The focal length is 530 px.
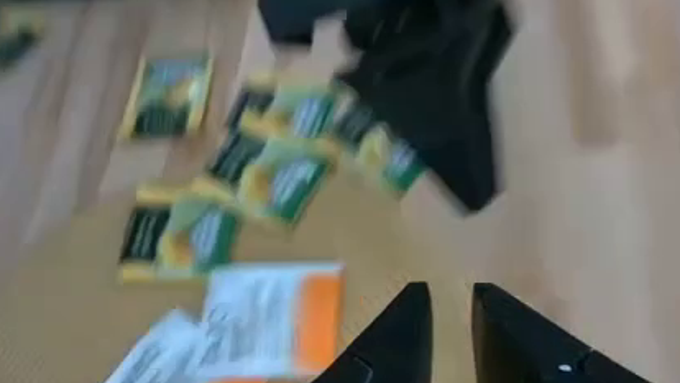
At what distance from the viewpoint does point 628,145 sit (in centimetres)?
30.9

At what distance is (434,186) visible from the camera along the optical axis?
32.8 centimetres

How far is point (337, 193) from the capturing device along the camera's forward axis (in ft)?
1.120

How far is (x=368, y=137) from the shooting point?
1.166 ft

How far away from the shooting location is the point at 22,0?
1.749 feet

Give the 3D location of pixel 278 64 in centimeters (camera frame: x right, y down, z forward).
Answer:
(-4.4, -9.4, 41.2)

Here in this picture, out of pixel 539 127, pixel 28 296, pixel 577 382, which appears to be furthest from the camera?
pixel 28 296

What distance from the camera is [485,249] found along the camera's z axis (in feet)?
0.984

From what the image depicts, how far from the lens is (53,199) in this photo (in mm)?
402

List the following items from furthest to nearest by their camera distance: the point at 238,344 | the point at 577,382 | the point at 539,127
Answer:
1. the point at 539,127
2. the point at 238,344
3. the point at 577,382

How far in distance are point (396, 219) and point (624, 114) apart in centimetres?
15.9

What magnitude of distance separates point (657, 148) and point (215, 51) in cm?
32.6

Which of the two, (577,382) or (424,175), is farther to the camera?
(424,175)

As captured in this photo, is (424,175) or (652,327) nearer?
(652,327)

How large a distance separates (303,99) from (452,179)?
0.194 metres

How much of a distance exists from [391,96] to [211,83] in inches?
9.62

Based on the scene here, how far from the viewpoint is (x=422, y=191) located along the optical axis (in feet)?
1.076

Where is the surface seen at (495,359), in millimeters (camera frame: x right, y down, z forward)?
(26, 28, 85)

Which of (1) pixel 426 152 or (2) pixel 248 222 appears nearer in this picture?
(1) pixel 426 152

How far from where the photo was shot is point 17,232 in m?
0.395

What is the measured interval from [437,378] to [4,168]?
0.357 metres

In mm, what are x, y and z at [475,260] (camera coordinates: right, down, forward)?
(78, 39, 298)

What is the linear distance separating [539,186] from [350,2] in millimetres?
199
